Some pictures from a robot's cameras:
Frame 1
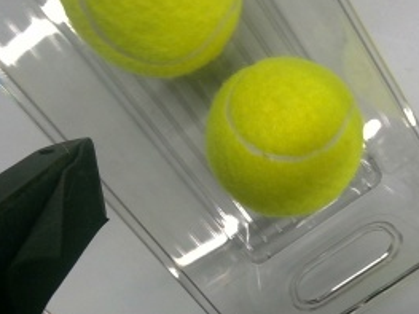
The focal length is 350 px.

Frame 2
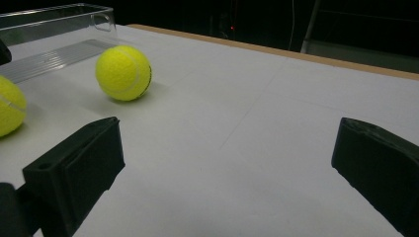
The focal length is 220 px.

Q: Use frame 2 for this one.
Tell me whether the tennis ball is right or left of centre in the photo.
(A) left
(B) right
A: A
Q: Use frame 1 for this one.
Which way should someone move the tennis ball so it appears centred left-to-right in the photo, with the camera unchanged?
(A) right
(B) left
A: B
